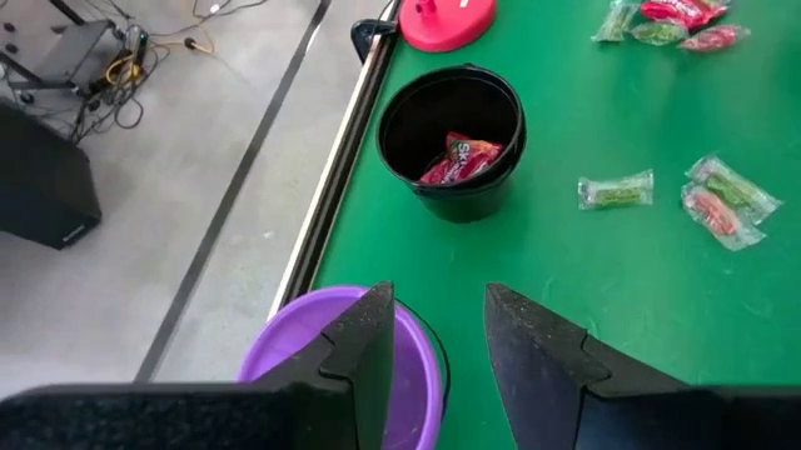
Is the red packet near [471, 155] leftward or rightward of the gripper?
Hmm, right.
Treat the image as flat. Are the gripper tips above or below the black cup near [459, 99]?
The gripper tips appear below the black cup near [459, 99] in the image.
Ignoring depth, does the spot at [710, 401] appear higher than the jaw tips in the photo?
No.
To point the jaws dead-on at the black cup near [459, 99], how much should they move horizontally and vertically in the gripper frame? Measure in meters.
The in-plane displacement from the gripper axis to the black cup near [459, 99] amounts to 0.051 m to the right and 0.037 m up.
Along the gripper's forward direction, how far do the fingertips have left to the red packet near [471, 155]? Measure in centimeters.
About 36.4 cm, forward only.
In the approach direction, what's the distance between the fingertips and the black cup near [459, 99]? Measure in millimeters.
380 mm along the approach axis.
